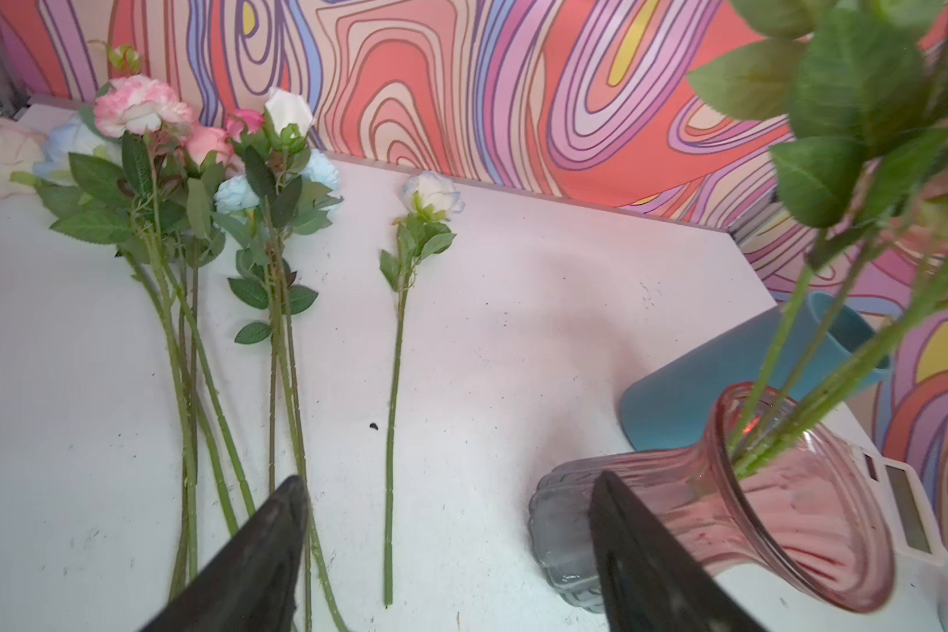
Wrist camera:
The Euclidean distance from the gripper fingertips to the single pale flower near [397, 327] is 33.4 cm.
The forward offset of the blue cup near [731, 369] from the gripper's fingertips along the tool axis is 21.1 cm.
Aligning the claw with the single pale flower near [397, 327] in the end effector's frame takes 5.1 cm to the left and 15.0 cm down.
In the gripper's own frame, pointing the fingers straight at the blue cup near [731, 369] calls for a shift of 25.4 cm to the right and 13.6 cm down.
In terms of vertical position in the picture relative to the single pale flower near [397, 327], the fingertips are further down.
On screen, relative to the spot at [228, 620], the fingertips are higher.
